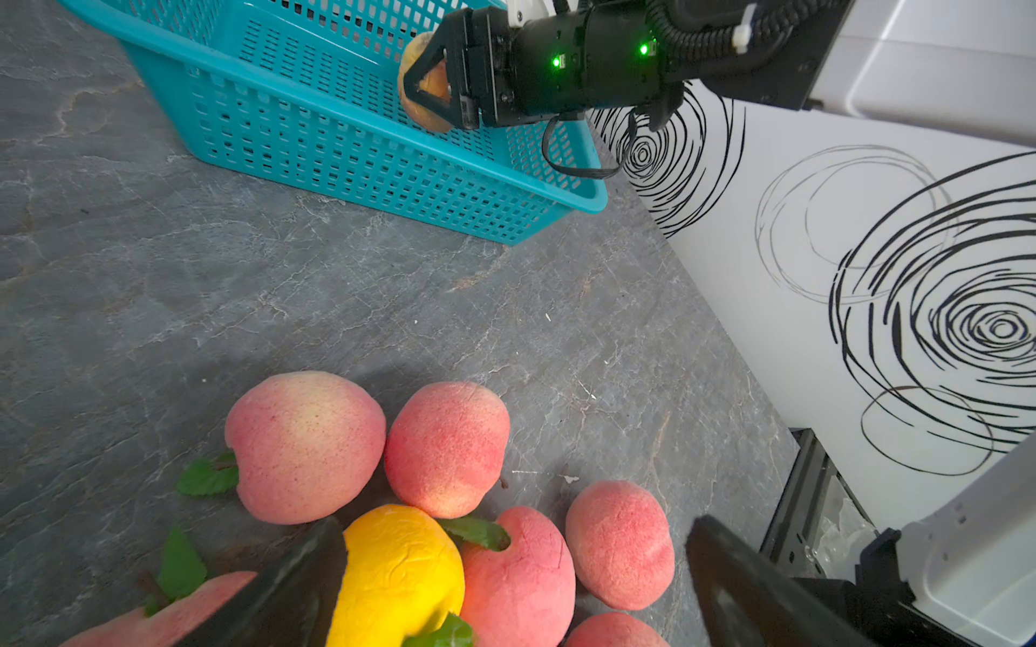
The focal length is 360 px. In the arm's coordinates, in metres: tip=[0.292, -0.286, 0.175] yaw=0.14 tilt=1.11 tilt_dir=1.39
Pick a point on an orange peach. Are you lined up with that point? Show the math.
Orange peach: at (307, 423)
Going straight down, the gripper lands at: (400, 546)
Error right in the image ≈ -0.051 m
Error up in the image ≈ 0.047 m
Image right, in the arm's axes = (cos(yaw), sin(yaw)) = (cos(0.14), sin(0.14)) = (0.990, 0.140)
Image up, in the arm's axes = (-sin(yaw), cos(yaw)) = (-0.140, 0.990)
Move = error right × image right + error up × image up = -0.051 × (0.990, 0.140) + 0.047 × (-0.140, 0.990) = (-0.057, 0.039) m
Target = tip + move = (0.292, -0.286) + (-0.057, 0.039) = (0.235, -0.247) m
Distance to move = √((-0.057)² + 0.039²) = 0.069 m
Lined up (within 0.02 m)? 0.069 ≥ 0.02, so no
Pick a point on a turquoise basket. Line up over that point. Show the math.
Turquoise basket: at (267, 77)
Going straight down, the gripper lands at: (400, 546)
Error right in the image ≈ -0.115 m
Error up in the image ≈ 0.202 m
Image right, in the arm's axes = (cos(yaw), sin(yaw)) = (cos(0.14), sin(0.14)) = (0.990, 0.140)
Image up, in the arm's axes = (-sin(yaw), cos(yaw)) = (-0.140, 0.990)
Move = error right × image right + error up × image up = -0.115 × (0.990, 0.140) + 0.202 × (-0.140, 0.990) = (-0.142, 0.184) m
Target = tip + move = (0.292, -0.286) + (-0.142, 0.184) = (0.150, -0.102) m
Distance to move = √((-0.142)² + 0.184²) = 0.232 m
Lined up before the move (within 0.02 m)? 0.232 ≥ 0.02, so no
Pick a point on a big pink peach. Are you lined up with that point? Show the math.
Big pink peach: at (617, 527)
Going straight down, the gripper lands at: (400, 546)
Error right in the image ≈ 0.148 m
Error up in the image ≈ 0.012 m
Image right, in the arm's axes = (cos(yaw), sin(yaw)) = (cos(0.14), sin(0.14)) = (0.990, 0.140)
Image up, in the arm's axes = (-sin(yaw), cos(yaw)) = (-0.140, 0.990)
Move = error right × image right + error up × image up = 0.148 × (0.990, 0.140) + 0.012 × (-0.140, 0.990) = (0.145, 0.033) m
Target = tip + move = (0.292, -0.286) + (0.145, 0.033) = (0.437, -0.253) m
Distance to move = √(0.145² + 0.033²) = 0.149 m
Lined up (within 0.02 m)? 0.149 ≥ 0.02, so no
